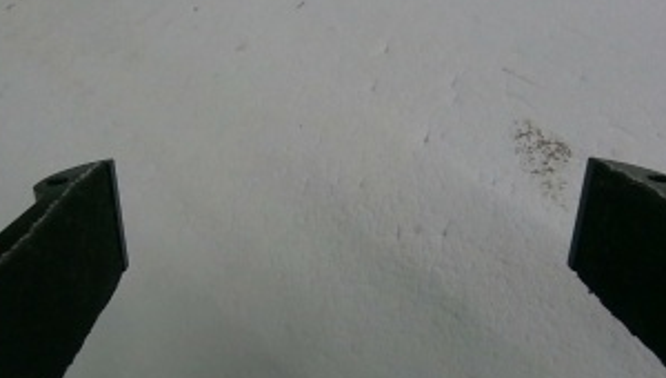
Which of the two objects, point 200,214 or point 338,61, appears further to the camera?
point 338,61

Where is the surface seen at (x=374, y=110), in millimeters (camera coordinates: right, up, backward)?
(14, 28, -170)

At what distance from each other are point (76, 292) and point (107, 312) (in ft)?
0.226

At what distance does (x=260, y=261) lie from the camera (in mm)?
143

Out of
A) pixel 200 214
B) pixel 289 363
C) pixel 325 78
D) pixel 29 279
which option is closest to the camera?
pixel 29 279

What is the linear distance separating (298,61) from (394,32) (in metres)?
0.040

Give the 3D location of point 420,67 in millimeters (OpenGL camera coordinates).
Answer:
(32, 45, -179)

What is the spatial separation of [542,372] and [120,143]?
0.146 m

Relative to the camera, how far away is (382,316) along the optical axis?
136 mm

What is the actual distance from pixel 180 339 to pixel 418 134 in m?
0.098

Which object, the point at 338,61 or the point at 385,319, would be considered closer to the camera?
the point at 385,319

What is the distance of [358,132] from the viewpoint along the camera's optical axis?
165 mm

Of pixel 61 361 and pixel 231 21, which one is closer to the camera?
pixel 61 361

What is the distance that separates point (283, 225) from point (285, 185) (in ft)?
0.046

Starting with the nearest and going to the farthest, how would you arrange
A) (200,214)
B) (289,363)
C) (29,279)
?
(29,279)
(289,363)
(200,214)

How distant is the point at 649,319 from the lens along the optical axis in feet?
0.277

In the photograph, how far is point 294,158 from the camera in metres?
0.160

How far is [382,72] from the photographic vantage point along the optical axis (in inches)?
6.99

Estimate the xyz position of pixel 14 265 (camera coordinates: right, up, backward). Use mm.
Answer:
(-41, -10, -60)

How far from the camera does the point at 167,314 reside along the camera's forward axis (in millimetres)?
136

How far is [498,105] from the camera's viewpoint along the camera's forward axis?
17.0cm

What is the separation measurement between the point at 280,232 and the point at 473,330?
0.198 ft

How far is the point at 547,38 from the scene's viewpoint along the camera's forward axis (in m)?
0.184
